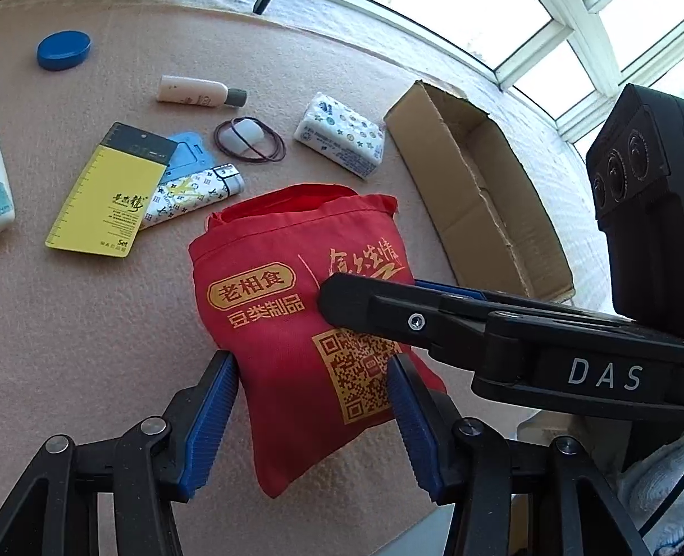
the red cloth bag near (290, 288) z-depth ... 12.2 cm
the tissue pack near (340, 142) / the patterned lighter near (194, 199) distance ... 13.1 cm
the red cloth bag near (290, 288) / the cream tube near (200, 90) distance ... 19.4 cm
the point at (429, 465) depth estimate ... 7.0 cm
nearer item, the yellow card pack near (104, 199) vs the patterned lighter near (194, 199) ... the yellow card pack
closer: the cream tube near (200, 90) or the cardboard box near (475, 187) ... the cream tube
